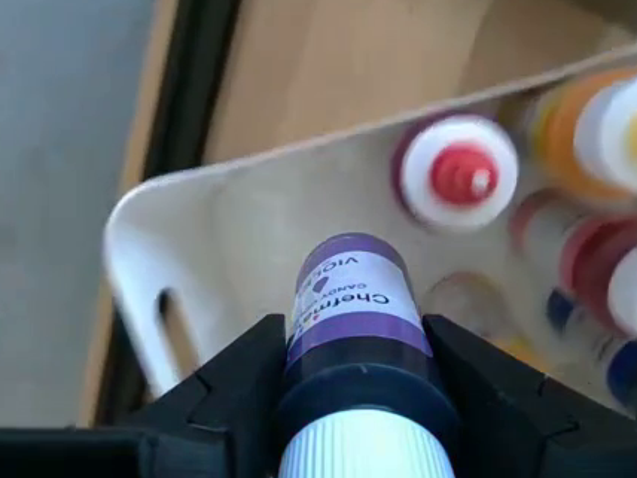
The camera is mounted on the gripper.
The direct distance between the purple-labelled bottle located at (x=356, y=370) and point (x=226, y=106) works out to 17.3 cm.
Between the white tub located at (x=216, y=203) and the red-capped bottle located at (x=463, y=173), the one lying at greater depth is the white tub.
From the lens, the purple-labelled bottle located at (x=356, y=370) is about 7.2 cm away.
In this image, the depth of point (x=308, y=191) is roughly 22.2 cm.
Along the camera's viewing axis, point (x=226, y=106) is 21.8 cm out.
